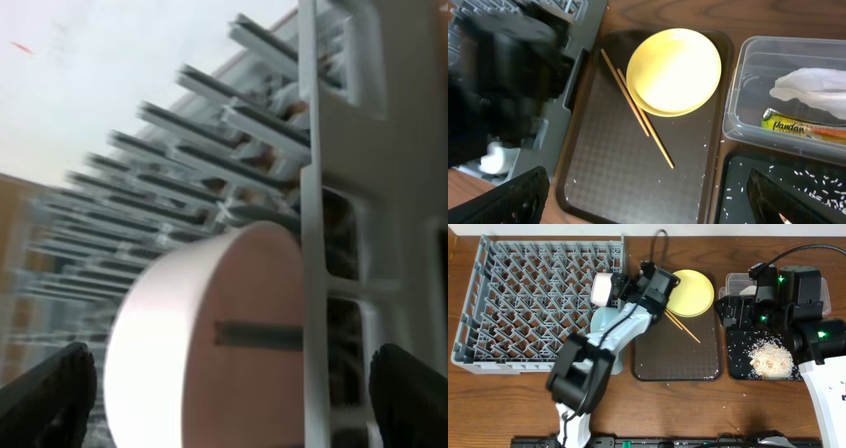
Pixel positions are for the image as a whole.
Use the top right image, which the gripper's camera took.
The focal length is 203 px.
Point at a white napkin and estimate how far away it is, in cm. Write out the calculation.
Location: (811, 90)
Opposite edges: (807, 105), (819, 68)
Apparent size = √((819 − 807)² + (105 − 68)²) = 39 px
True size ≈ 5.7 cm
Distance = focal length × true size / apparent size = 203 × 5.7 / 39 = 29.7 cm
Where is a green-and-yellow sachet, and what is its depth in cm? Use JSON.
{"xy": [803, 124], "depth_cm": 30.8}
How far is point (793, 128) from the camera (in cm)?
31.1
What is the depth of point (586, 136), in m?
0.43
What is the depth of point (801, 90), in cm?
30.4
